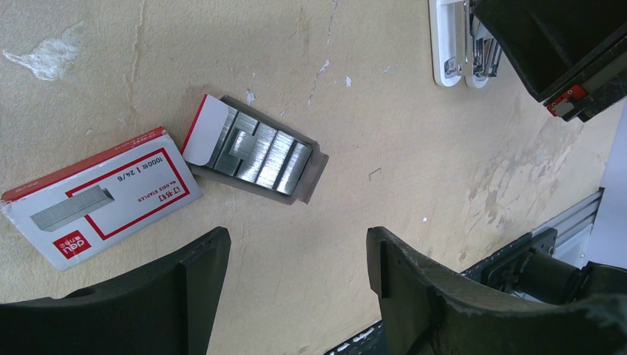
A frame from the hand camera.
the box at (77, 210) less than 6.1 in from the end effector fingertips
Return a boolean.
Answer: True
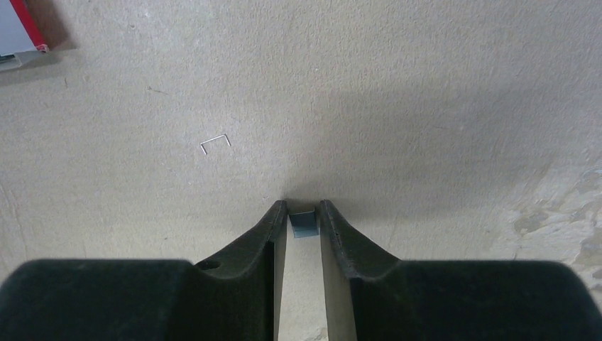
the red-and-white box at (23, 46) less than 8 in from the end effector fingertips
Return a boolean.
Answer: True
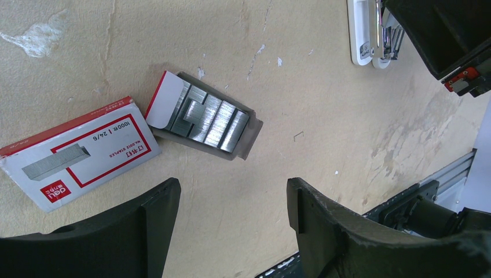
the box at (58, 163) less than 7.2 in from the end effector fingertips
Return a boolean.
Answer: True
